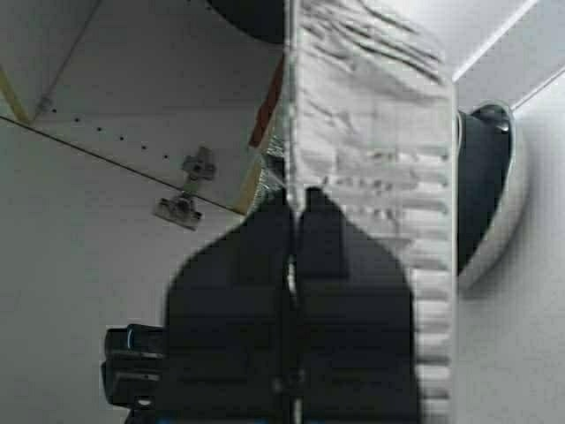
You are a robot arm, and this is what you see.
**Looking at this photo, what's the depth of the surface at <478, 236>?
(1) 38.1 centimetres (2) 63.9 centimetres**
(2) 63.9 centimetres

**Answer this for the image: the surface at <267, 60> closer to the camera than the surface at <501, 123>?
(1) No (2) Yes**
(1) No

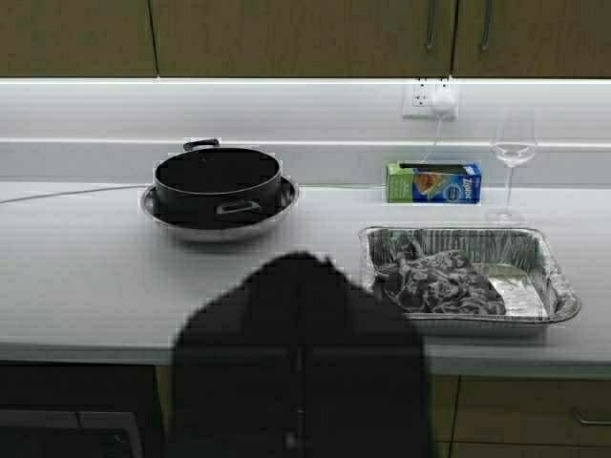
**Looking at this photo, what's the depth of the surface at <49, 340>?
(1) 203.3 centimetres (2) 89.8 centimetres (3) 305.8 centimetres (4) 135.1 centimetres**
(2) 89.8 centimetres

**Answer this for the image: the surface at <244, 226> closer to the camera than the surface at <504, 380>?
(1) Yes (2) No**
(2) No

